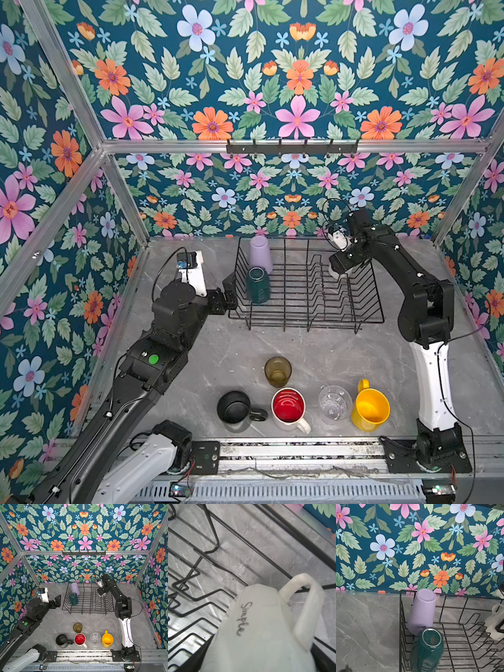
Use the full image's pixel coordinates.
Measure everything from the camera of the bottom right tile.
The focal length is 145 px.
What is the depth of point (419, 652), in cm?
33.7
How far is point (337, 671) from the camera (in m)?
0.377
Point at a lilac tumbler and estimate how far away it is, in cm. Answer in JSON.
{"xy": [422, 607], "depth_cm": 40.6}
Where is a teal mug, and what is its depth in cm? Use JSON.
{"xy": [426, 654], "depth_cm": 32.8}
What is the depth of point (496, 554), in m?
0.608
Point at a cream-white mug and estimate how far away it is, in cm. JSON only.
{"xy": [492, 623], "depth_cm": 48.7}
